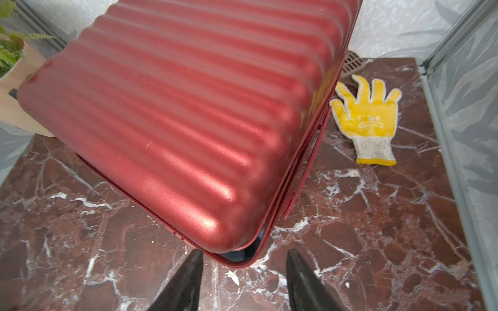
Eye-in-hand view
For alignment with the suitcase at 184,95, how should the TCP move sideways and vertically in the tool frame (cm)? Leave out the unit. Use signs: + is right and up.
[-6.6, 5.8]
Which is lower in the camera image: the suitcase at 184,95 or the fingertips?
the fingertips
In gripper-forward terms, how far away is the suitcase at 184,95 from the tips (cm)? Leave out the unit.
13.4
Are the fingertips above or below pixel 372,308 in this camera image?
above
